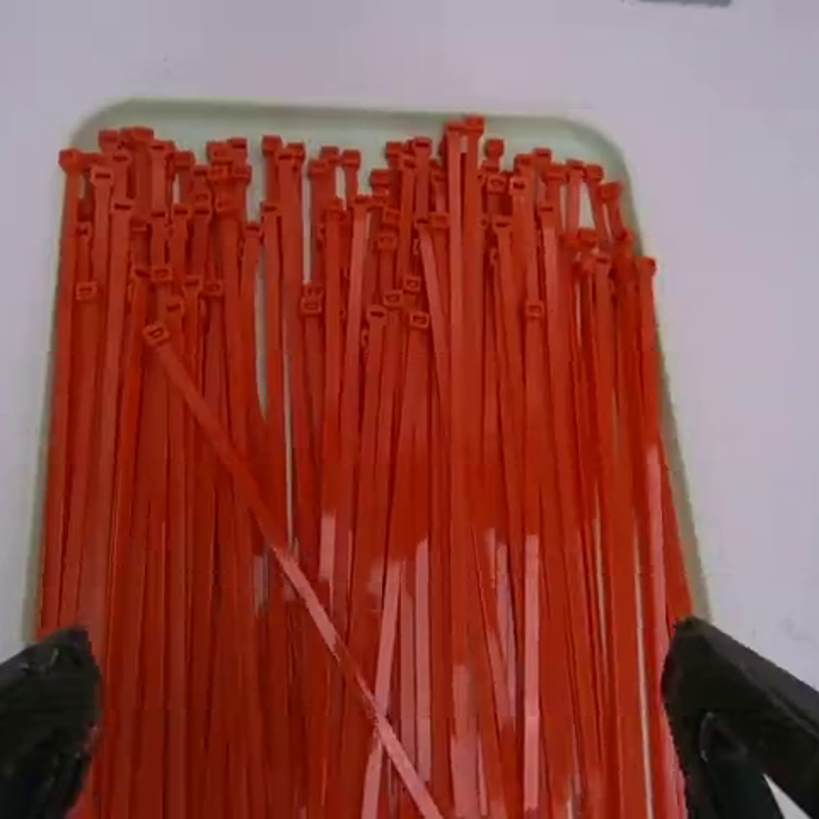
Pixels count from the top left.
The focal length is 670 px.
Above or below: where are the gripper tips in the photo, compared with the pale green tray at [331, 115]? below
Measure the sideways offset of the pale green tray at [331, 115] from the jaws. 0.9 inches to the left
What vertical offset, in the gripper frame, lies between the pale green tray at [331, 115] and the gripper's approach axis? 2.4 inches up
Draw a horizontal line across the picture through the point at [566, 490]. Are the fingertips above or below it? below
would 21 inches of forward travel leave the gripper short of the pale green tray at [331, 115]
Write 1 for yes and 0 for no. 0
